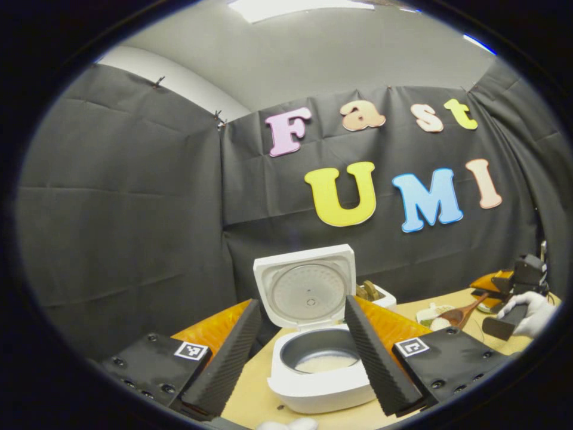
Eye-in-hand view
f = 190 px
Looking at the white chopstick holder at <379, 297> and the point at <459, 226>, what sits nearer the lens is the white chopstick holder at <379, 297>.
The range offset of the point at <263, 232> beyond the point at <393, 346> is 38.3 inches.
From the lens, the point at <332, 329> is about 17.4 inches away.
